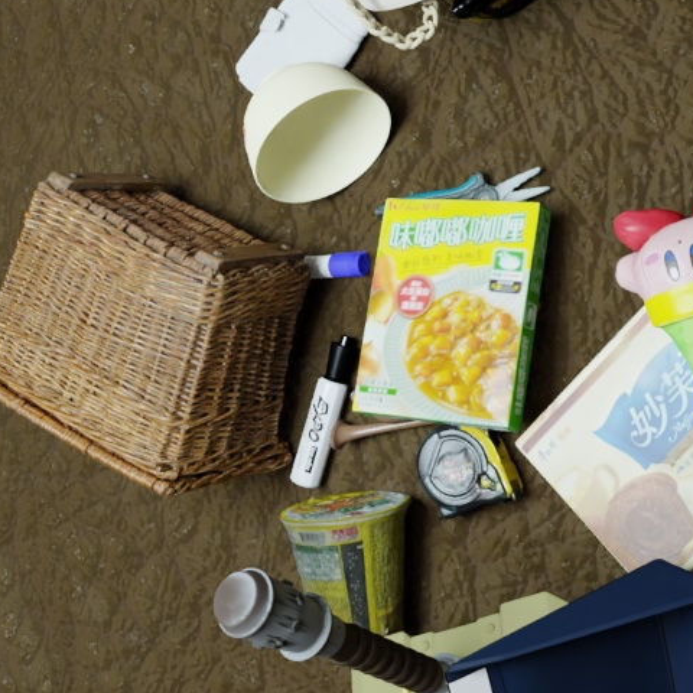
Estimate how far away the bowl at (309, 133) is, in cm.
104.7
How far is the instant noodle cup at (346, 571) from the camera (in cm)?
102.2
